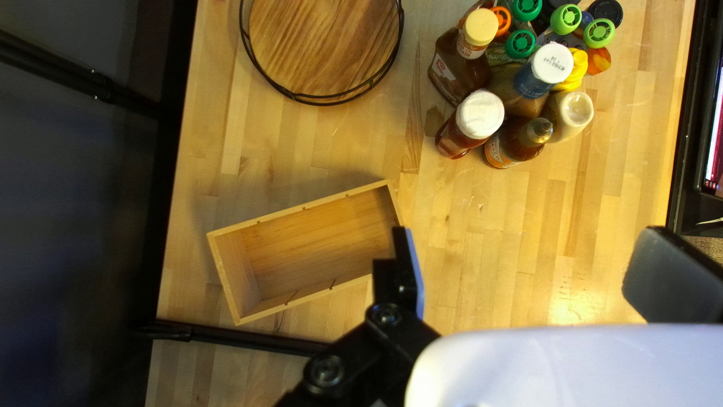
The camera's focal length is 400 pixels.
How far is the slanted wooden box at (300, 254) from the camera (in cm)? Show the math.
True span ≈ 26.7 cm
Opposite edges: (220, 279), (400, 223)
Span in pixels = √((400 - 220)² + (279 - 223)²) = 189 px
Distance from the camera = focal length × true span / span in pixels = 400 × 26.7 / 189 = 56.5 cm
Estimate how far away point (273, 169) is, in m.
0.62
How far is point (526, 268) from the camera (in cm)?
60.9
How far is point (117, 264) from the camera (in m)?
0.74
